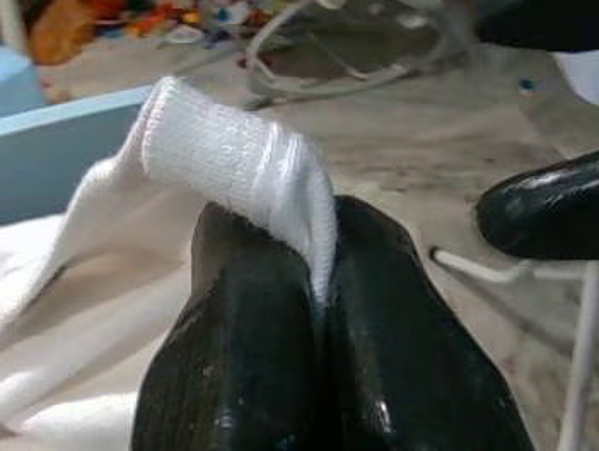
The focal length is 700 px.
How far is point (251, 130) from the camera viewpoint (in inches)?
3.16

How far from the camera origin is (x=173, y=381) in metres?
0.063

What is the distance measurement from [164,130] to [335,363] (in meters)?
0.033

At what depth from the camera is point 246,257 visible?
0.071m

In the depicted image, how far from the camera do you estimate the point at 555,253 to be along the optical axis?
14.3 cm

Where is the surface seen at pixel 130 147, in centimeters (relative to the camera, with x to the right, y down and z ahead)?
(-2.2, -1.0, 9.1)

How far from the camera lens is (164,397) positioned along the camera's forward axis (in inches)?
2.47

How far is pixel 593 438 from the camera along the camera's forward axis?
1.011 m

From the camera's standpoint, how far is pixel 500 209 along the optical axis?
0.474ft

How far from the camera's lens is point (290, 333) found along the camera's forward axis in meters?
0.064

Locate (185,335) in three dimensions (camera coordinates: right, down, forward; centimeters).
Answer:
(-1.1, 1.0, 6.6)

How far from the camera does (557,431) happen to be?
1.021m

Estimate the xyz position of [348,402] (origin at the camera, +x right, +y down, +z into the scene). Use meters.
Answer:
(0.004, 0.015, 0.062)

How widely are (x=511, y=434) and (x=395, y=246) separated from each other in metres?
0.022
